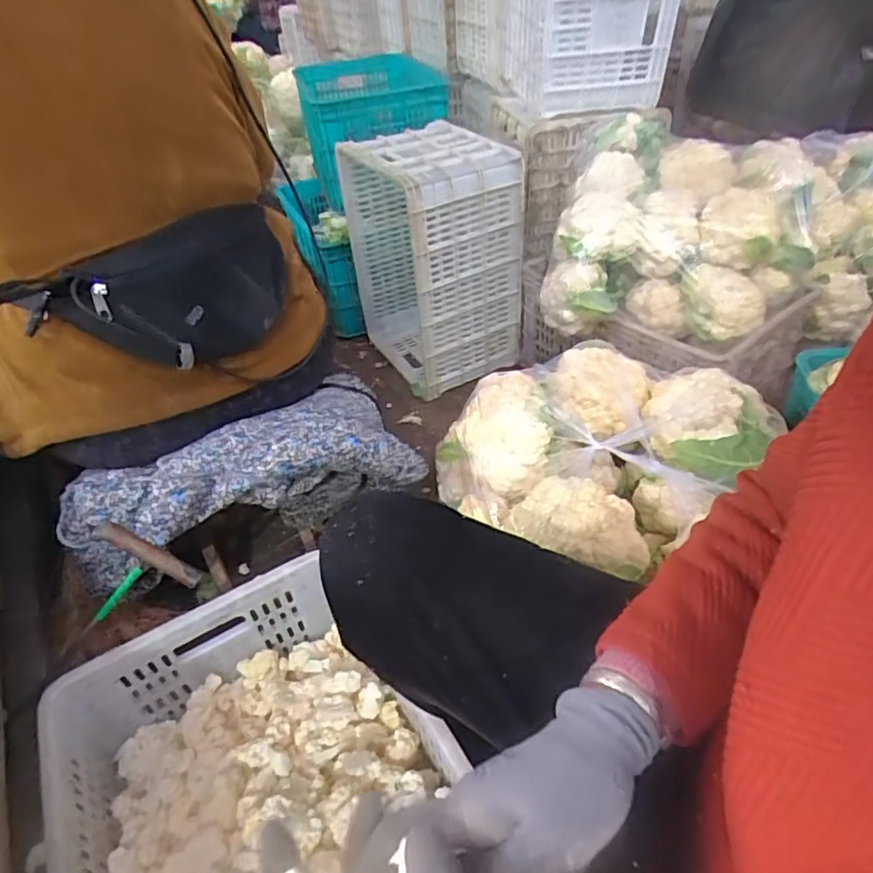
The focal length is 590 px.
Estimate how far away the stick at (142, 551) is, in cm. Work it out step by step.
Opposite edges: (96, 527), (200, 582)
Physical size ≈ 12.5 cm
Size in the image = √((200 - 96)² + (582 - 527)²) = 118 px
Distance from the camera = focal length · physical size / size in the image = 590 · 12.5 / 118 = 62.5 cm
